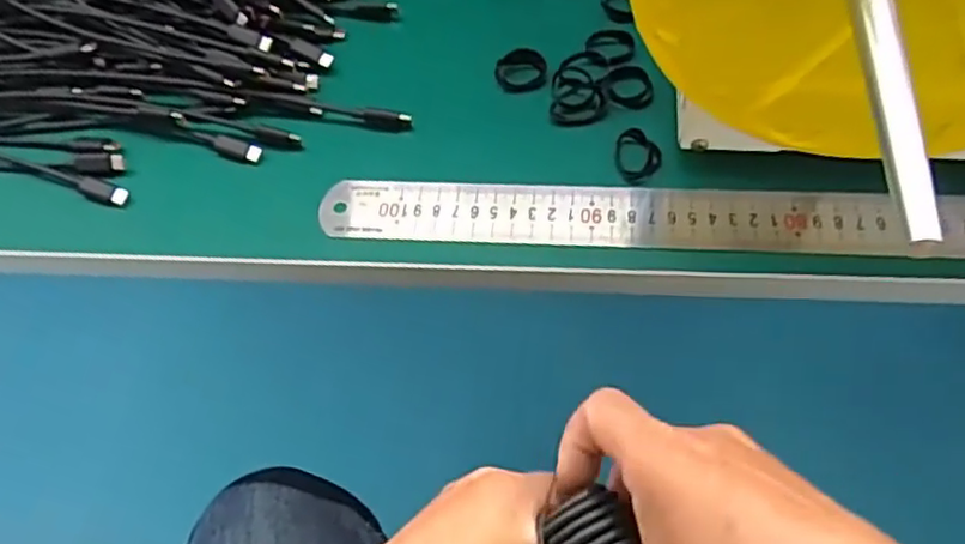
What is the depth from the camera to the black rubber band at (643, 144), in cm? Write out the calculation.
Edges: (618, 136), (651, 175)
Real span parallel to the image plane ≈ 2.7 cm
Apparent span = sqrt((651 - 618)^2 + (175 - 136)^2) = 51 px
Focal length ≈ 770 px
Distance from the camera = focal length * real span / apparent span = 770 * 2.7 / 51 = 40.8 cm
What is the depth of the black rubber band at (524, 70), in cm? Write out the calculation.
Edges: (494, 70), (547, 70)
Real span parallel to the image plane ≈ 3.1 cm
Apparent span = 547 - 494 = 53 px
Distance from the camera = focal length * real span / apparent span = 770 * 3.1 / 53 = 45.0 cm
